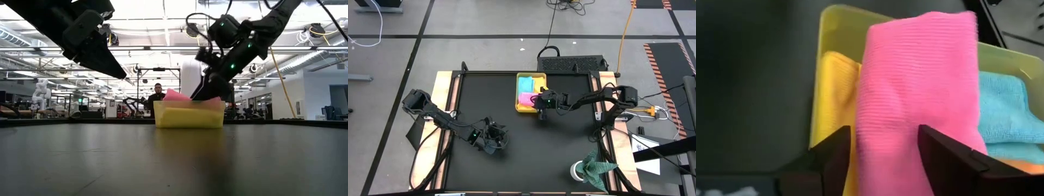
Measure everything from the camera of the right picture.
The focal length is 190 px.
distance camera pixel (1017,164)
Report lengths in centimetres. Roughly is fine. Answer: About 16 centimetres
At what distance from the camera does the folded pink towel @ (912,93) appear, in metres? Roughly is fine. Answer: About 0.11 metres
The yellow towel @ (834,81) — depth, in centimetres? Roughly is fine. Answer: About 13 centimetres
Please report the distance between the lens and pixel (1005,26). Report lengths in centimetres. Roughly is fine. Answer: About 212 centimetres
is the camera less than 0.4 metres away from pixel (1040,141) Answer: Yes
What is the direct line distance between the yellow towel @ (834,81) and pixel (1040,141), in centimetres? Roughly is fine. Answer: About 20 centimetres
